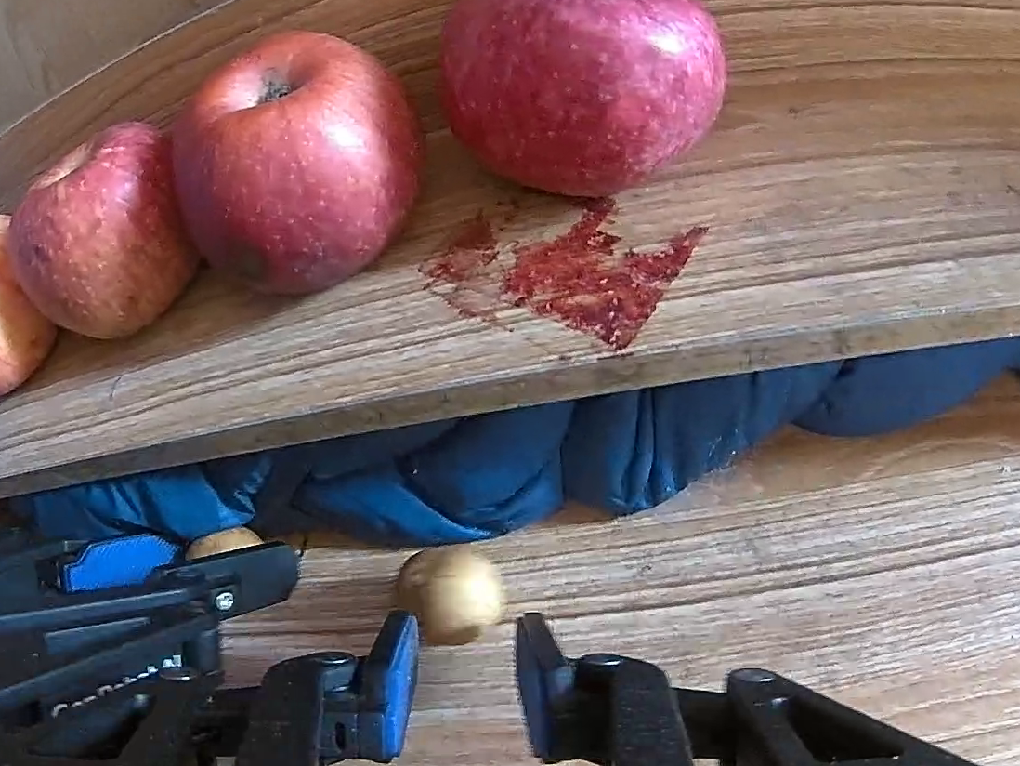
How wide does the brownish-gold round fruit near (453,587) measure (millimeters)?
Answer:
24
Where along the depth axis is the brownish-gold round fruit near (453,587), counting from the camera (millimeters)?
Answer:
148
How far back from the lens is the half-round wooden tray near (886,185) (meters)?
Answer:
0.140
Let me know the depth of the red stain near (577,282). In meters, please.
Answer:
0.154
